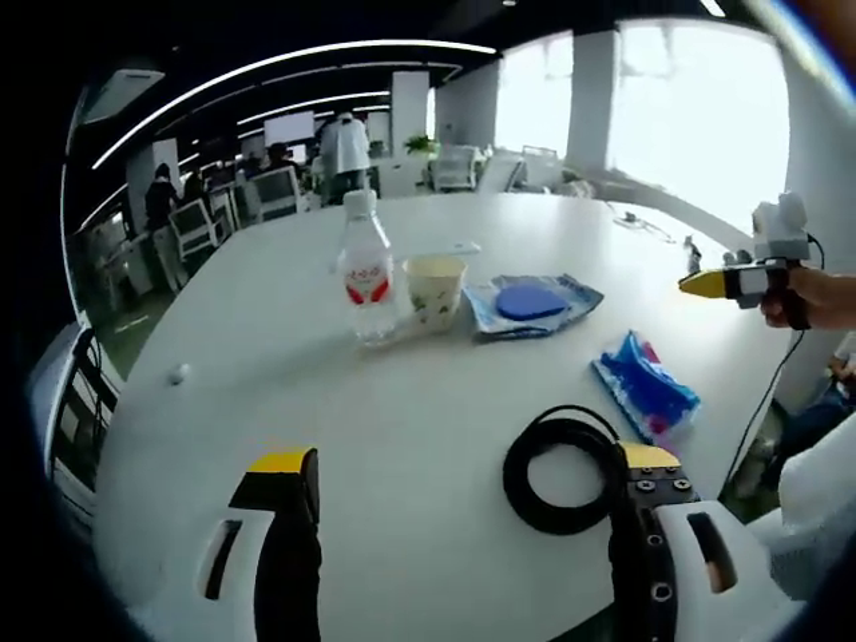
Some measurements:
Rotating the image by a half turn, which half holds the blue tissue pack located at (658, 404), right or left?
Left
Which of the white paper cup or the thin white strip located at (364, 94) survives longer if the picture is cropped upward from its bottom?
The thin white strip
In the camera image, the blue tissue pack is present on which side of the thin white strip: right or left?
Right
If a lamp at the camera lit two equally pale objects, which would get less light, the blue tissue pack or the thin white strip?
The thin white strip
